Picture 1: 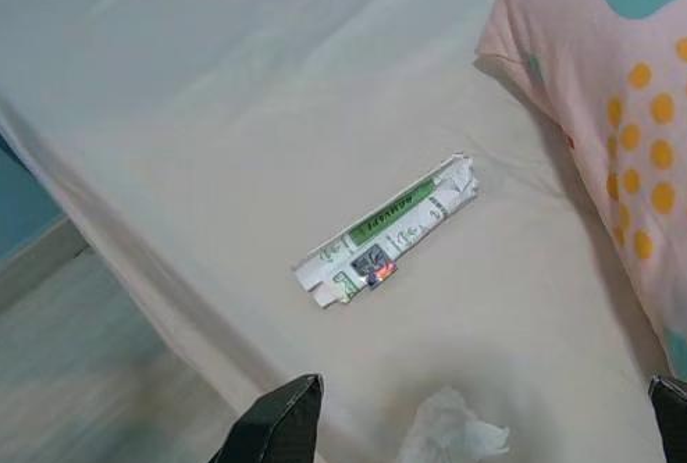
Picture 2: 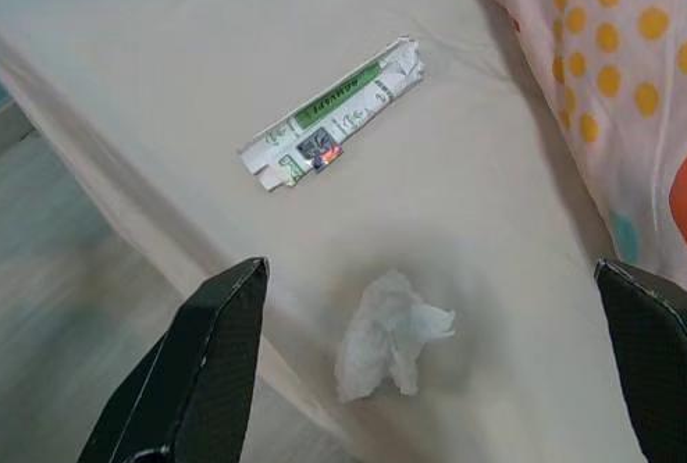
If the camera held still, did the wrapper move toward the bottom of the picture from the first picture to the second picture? no
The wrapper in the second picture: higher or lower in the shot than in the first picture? higher
